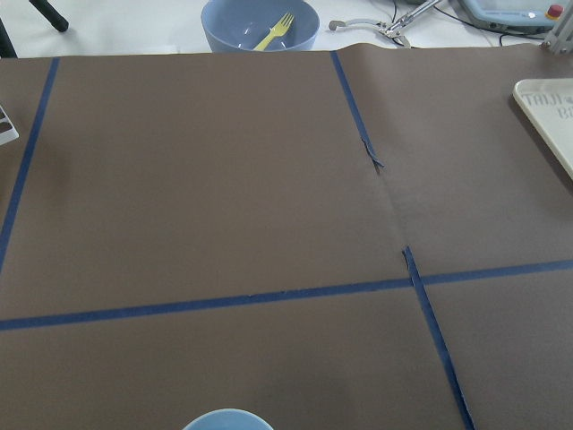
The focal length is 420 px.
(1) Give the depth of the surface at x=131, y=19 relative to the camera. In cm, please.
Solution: about 82.0 cm
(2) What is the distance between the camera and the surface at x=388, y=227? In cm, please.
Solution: about 45.2 cm
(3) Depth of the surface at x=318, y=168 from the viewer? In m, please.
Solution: about 0.494 m
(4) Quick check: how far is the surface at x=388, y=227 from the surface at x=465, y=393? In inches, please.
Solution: about 6.9 in
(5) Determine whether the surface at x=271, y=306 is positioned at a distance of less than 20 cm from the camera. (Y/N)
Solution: N
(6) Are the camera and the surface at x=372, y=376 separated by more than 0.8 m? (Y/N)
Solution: N
